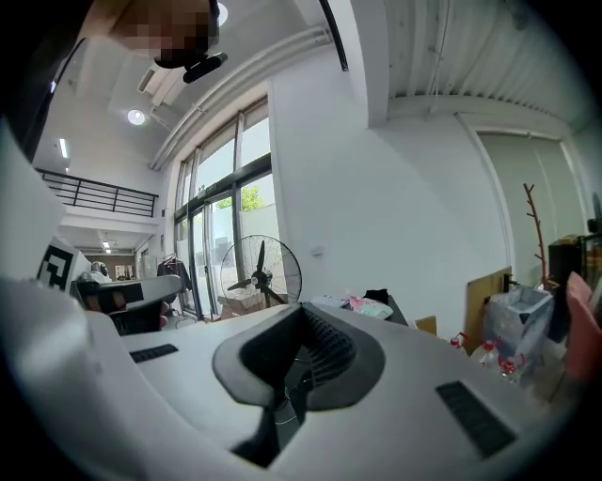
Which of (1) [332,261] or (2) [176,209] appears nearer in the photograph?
(1) [332,261]

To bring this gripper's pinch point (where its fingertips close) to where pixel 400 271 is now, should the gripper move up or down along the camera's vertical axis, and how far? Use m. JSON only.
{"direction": "down", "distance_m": 0.269}

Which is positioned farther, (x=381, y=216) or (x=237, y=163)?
(x=237, y=163)

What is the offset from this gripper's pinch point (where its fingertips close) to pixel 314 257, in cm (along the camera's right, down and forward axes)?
(13.6, 16.8, 139.8)

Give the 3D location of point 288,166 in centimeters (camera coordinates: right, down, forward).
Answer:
(-18.0, -89.1, 168.0)

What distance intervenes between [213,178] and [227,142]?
97.5 centimetres

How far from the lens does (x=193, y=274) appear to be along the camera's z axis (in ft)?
9.768

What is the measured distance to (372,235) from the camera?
4.249 ft

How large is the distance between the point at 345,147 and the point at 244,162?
2081mm

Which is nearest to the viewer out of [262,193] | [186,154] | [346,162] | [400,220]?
[400,220]

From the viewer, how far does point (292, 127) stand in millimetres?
1695

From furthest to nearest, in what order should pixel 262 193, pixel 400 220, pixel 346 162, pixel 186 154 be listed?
pixel 186 154
pixel 262 193
pixel 346 162
pixel 400 220

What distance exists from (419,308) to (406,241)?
0.682 m

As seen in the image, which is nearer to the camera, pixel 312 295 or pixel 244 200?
pixel 312 295

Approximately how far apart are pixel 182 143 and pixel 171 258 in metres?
3.560

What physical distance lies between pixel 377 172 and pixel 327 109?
3.766 ft

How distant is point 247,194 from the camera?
2.443 m

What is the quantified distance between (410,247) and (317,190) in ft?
3.669

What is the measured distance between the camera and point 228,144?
2884 millimetres

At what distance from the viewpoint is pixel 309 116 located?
159.7 cm

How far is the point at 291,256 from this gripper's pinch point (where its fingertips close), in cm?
129.2

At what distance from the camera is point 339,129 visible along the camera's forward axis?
4.732ft

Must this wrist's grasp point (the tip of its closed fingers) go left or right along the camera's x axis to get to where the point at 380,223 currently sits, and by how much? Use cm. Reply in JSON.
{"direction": "right", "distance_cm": 75.9}

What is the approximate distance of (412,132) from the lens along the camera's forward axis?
3.691ft

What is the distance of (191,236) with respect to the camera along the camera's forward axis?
122.18 inches

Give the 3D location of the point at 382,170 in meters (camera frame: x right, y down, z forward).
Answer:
(0.816, -0.685, 1.267)

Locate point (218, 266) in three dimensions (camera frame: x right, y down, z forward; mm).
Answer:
(-1696, 589, 2606)
